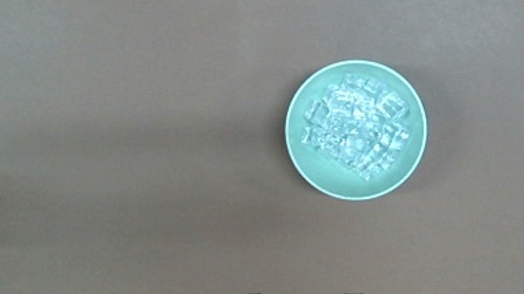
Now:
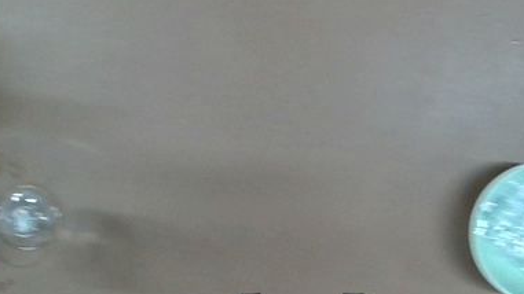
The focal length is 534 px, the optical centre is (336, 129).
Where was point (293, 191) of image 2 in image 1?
[124, 126]
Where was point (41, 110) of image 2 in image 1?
out of view
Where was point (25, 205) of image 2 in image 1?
out of view
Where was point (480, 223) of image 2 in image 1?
[301, 130]
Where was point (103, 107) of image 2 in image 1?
out of view
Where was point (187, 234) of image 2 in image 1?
[31, 182]
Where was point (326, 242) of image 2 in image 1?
[165, 170]
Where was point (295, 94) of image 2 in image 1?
[107, 30]
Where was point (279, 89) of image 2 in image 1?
[91, 28]
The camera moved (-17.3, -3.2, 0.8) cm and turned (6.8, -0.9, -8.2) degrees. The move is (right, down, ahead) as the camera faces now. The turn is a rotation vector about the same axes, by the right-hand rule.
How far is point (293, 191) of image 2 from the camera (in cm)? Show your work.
Match in image 1: (124, 126)
Lens distortion: small
Without the rotation = (124, 126) rotated by (-6.8, 0.9, 8.2) degrees = (131, 160)
Shift in x = 131 − 293 = -162 px
Pixels from centre = 131 − 336 = -205 px
Depth = (focal length × move right − pixels from centre × move ahead) / shift = (534 × (-17.3) − (-205) × 0.8) / (-162) = (-9238.2 − (-164)) / (-162) = -9074.2 / (-162) = 56.0 cm
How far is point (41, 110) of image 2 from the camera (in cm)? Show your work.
Match in image 1: out of view, so can't triangulate
Depth ≈ 56.3 cm
